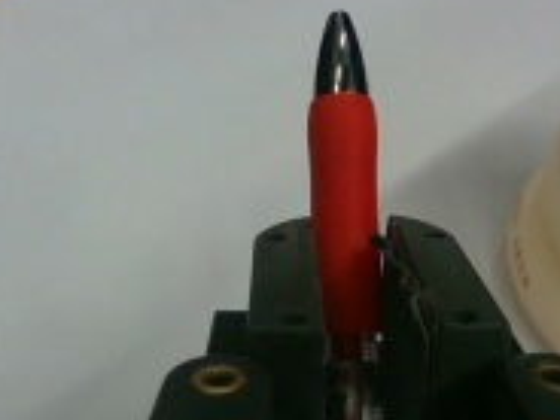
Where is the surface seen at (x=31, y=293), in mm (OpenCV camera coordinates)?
(-85, 29, 226)

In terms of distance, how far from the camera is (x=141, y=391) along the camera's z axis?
0.209m

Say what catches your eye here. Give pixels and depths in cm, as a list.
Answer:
- red pen (342, 175): 9.4 cm

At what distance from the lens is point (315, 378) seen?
0.073 m

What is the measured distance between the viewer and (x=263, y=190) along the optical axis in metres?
0.255

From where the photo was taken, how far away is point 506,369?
0.070 m

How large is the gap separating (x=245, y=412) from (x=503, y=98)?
0.254 metres

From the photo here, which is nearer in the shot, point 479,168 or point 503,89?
point 479,168

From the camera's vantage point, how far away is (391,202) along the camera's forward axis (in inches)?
10.02

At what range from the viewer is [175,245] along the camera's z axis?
0.239 meters

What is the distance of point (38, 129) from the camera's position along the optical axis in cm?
26.7

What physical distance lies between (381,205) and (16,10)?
0.188m

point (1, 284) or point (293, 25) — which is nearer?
point (1, 284)

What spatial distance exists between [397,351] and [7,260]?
0.186 metres

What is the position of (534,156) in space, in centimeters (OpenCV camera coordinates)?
(10.4, -2.1, 26.9)

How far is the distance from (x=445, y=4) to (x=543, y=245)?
15.4cm

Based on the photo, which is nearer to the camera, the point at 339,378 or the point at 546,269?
the point at 339,378

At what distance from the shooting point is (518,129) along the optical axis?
0.277m
